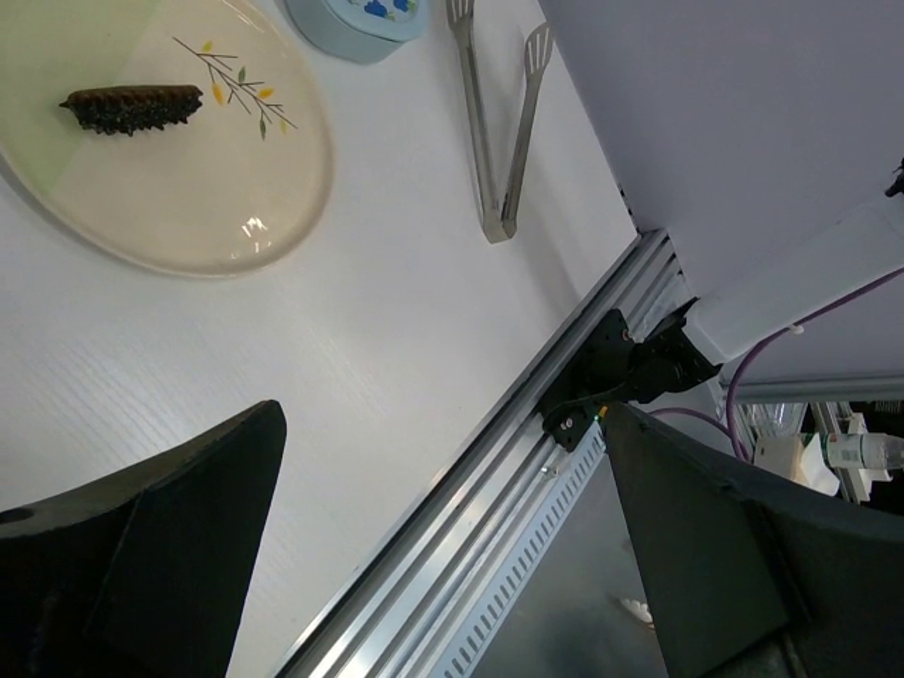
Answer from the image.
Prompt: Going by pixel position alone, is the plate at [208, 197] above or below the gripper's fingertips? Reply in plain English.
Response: The plate at [208, 197] appears above the gripper's fingertips in the image.

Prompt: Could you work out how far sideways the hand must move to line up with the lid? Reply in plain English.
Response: 1.3 inches to the left to line up with the lid.

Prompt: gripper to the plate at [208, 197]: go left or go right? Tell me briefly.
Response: Going by the photo, left.

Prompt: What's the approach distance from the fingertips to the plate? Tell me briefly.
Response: 8.7 inches ahead.

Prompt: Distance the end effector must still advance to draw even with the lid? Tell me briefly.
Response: Approximately 15.7 inches.

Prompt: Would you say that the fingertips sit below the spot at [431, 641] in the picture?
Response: No.

